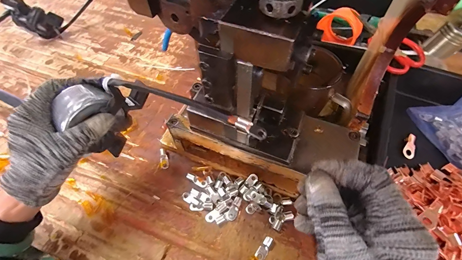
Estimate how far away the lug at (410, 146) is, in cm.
38.0
